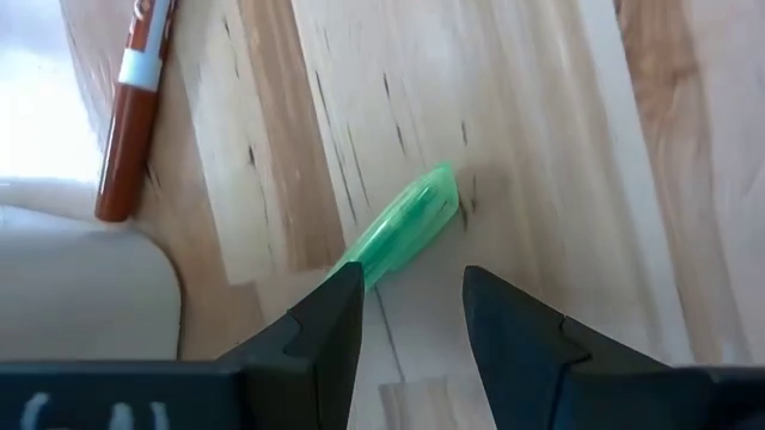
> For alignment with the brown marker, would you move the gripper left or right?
left
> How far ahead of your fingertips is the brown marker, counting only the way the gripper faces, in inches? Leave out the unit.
1.3
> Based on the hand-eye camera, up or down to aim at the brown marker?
up
